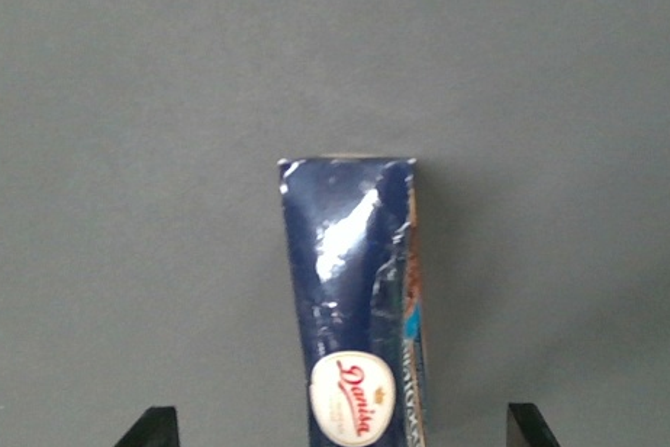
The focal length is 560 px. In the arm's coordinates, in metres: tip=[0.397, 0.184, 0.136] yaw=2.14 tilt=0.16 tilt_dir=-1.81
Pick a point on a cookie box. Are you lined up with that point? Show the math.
Cookie box: pixel (363, 362)
Where the gripper would land: (348, 383)
Offset right in the image: about 0.005 m
Offset up in the image: about 0.008 m
Image right, in the arm's axes = (cos(yaw), sin(yaw)) = (cos(2.14), sin(2.14)) = (-0.539, 0.842)
Image up, in the arm's axes = (-sin(yaw), cos(yaw)) = (-0.842, -0.539)
Move = offset right * image right + offset up * image up = 0.005 * (-0.539, 0.842) + 0.008 * (-0.842, -0.539) = (-0.009, 0.000) m
Goal = tip + move = (0.397, 0.184) + (-0.009, 0.000) = (0.388, 0.184) m
Length of the move = sqrt((-0.009)^2 + 0.000^2) = 0.009 m
Lined up (within 0.02 m)? 0.009 < 0.02, so yes
